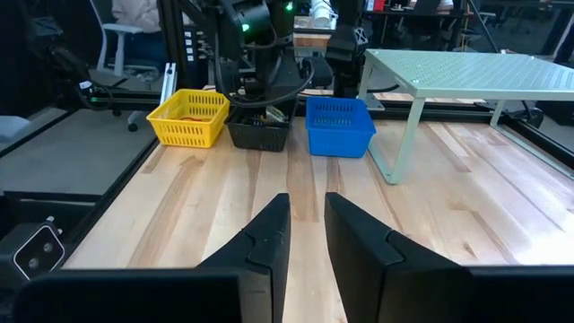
From the viewpoint of this photo, the surface at (412, 71) is 42.1 cm away.
Along the camera's viewing axis, the surface at (178, 129) is 48.6 cm out.
The camera depth at the surface at (470, 76) is 41.4 cm.
Comparing the surface at (97, 170) with the surface at (135, 176), the object at greater depth is the surface at (97, 170).
